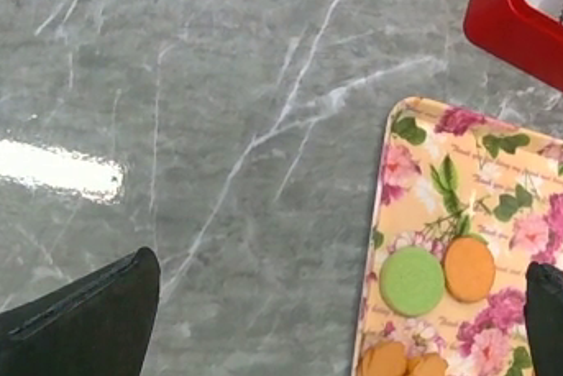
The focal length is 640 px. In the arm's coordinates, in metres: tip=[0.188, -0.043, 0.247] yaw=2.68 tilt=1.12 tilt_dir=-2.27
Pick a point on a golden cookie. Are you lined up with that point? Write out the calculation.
Golden cookie: at (384, 363)
Where the gripper would land if lowered straight down: (173, 295)
Offset right in the picture ≈ 0.122 m
Offset up in the picture ≈ -0.039 m
Picture right, in the arm's axes = (cos(yaw), sin(yaw)) = (cos(2.68), sin(2.68)) = (-0.895, 0.445)
Picture up, in the arm's axes = (-sin(yaw), cos(yaw)) = (-0.445, -0.895)
Move = offset right × picture right + offset up × picture up = 0.122 × (-0.895, 0.445) + (-0.039) × (-0.445, -0.895) = (-0.092, 0.089) m
Target = tip + move = (0.188, -0.043) + (-0.092, 0.089) = (0.096, 0.046) m
Distance to move = √((-0.092)² + 0.089²) = 0.128 m
Lined up (within 0.02 m)? 0.128 ≥ 0.02, so no
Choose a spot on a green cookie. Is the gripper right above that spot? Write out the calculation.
Green cookie: at (412, 275)
Where the gripper would land if lowered straight down: (173, 295)
Offset right in the picture ≈ 0.148 m
Offset up in the picture ≈ 0.015 m
Picture right, in the arm's axes = (cos(yaw), sin(yaw)) = (cos(2.68), sin(2.68)) = (-0.895, 0.445)
Picture up, in the arm's axes = (-sin(yaw), cos(yaw)) = (-0.445, -0.895)
Move = offset right × picture right + offset up × picture up = 0.148 × (-0.895, 0.445) + 0.015 × (-0.445, -0.895) = (-0.139, 0.052) m
Target = tip + move = (0.188, -0.043) + (-0.139, 0.052) = (0.049, 0.009) m
Distance to move = √((-0.139)² + 0.052²) = 0.148 m
Lined up (within 0.02 m)? 0.148 ≥ 0.02, so no
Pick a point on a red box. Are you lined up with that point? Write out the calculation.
Red box: at (504, 27)
Where the gripper would land if lowered straight down: (173, 295)
Offset right in the picture ≈ 0.201 m
Offset up in the picture ≈ 0.184 m
Picture right, in the arm's axes = (cos(yaw), sin(yaw)) = (cos(2.68), sin(2.68)) = (-0.895, 0.445)
Picture up, in the arm's axes = (-sin(yaw), cos(yaw)) = (-0.445, -0.895)
Move = offset right × picture right + offset up × picture up = 0.201 × (-0.895, 0.445) + 0.184 × (-0.445, -0.895) = (-0.262, -0.075) m
Target = tip + move = (0.188, -0.043) + (-0.262, -0.075) = (-0.074, -0.118) m
Distance to move = √((-0.262)² + (-0.075)²) = 0.273 m
Lined up (within 0.02 m)? 0.273 ≥ 0.02, so no
